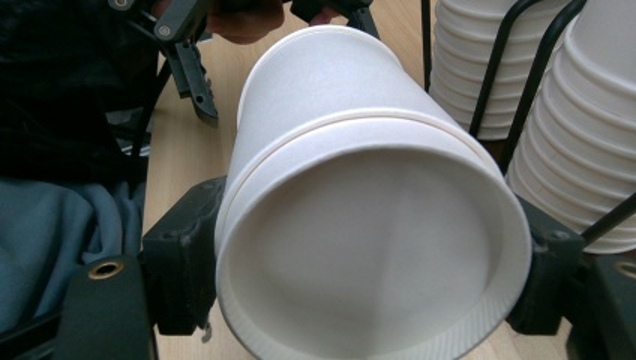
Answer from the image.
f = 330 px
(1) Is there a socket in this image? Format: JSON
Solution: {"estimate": false}
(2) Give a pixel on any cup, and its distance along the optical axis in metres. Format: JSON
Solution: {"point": [368, 225], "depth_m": 0.066}
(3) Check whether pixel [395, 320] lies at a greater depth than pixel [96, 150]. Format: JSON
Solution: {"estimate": false}
